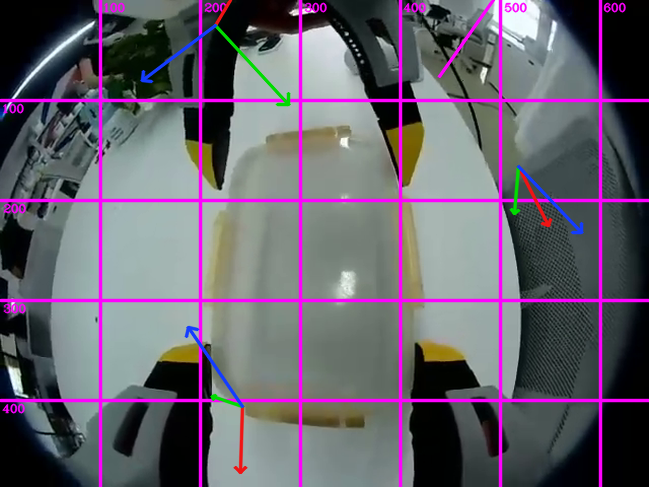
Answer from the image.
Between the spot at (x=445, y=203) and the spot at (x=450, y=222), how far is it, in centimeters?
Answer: 2.1 centimetres
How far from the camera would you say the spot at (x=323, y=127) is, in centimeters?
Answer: 23.5 centimetres
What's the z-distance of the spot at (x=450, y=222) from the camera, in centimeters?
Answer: 17.6 centimetres
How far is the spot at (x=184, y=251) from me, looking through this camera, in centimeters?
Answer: 20.7 centimetres
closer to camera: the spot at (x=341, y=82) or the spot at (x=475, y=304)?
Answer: the spot at (x=475, y=304)
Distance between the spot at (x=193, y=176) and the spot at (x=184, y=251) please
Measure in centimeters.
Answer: 10.9 centimetres
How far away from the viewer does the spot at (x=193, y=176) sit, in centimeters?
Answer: 24.5 centimetres
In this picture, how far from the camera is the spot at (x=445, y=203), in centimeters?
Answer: 18.3 centimetres
